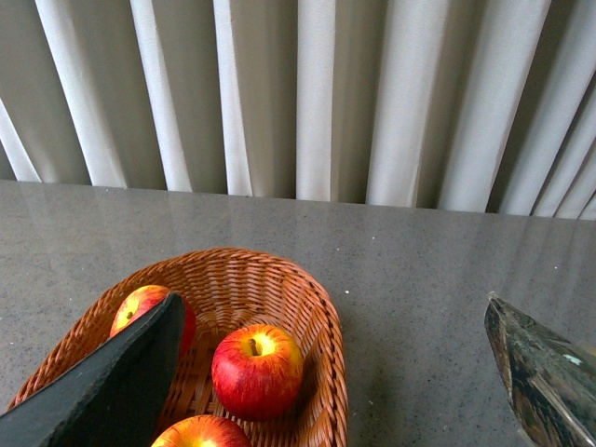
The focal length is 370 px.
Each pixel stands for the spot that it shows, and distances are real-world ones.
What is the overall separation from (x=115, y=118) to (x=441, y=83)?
556mm

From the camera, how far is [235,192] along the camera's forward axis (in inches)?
28.06

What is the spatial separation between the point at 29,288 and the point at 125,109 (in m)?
0.346

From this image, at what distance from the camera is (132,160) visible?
2.354ft

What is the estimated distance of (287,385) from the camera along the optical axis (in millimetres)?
277

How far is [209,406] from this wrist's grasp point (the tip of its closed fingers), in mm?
273

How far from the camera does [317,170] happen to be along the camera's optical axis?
2.174ft

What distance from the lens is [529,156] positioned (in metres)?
0.611

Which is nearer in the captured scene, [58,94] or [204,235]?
[204,235]

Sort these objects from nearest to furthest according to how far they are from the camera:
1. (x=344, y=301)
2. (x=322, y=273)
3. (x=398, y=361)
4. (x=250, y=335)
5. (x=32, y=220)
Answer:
1. (x=250, y=335)
2. (x=398, y=361)
3. (x=344, y=301)
4. (x=322, y=273)
5. (x=32, y=220)

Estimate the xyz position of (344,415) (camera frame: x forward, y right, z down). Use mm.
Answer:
(256, 32, 130)

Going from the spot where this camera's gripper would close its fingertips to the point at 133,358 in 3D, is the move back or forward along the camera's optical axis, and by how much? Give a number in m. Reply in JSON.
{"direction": "back", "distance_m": 0.027}

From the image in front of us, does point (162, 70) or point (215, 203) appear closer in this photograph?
point (162, 70)

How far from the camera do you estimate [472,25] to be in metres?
0.537

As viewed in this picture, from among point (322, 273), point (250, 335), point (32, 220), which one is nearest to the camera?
point (250, 335)

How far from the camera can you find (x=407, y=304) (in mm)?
460

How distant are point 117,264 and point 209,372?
261mm

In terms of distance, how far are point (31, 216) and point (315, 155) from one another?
51.0cm

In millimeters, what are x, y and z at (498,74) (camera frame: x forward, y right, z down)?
(544, 298, -226)

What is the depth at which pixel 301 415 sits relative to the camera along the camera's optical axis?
0.301 m

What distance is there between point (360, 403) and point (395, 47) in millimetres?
484

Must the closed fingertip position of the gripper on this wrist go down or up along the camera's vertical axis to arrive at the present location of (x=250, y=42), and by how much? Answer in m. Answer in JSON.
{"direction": "up", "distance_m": 0.294}

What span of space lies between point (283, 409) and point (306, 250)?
294mm

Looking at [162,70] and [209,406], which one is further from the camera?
[162,70]

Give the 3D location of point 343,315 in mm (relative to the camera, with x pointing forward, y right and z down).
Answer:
(444, 55, 105)

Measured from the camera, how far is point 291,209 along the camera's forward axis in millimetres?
669

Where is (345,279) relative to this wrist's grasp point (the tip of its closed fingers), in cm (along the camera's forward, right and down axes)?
(39.9, 5.5, 4.9)
